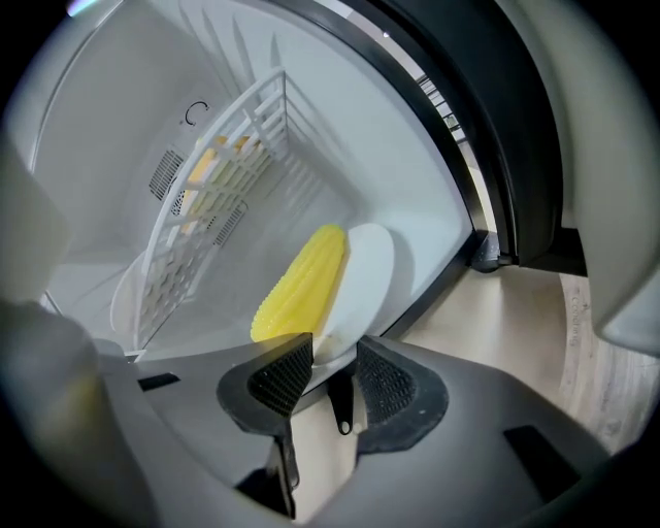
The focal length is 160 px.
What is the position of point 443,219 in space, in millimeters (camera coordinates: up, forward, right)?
(31, 99, 83)

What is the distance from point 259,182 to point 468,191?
0.271m

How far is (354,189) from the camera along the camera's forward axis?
0.610 feet

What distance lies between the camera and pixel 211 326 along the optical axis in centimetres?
24.8

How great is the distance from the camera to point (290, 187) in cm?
24.0

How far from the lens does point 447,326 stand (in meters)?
0.110

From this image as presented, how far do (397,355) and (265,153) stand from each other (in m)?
0.240

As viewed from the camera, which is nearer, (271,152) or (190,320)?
(271,152)

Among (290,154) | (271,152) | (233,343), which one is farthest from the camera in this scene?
(233,343)

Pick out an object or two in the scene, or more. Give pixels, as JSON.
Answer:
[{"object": "corn", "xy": [304, 275]}, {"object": "white wire rack", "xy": [222, 191]}, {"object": "white plate", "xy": [369, 269]}]

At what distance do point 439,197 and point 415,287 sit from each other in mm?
64

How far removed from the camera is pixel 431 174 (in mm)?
79

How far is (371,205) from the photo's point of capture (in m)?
0.186

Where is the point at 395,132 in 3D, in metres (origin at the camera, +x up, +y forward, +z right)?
(0.073, 0.070, 0.036)

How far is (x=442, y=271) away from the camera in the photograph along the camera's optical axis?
0.324 feet

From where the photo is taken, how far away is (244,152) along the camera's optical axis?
0.397 feet

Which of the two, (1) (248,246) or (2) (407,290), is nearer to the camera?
(2) (407,290)

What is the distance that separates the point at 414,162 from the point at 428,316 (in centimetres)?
12.8
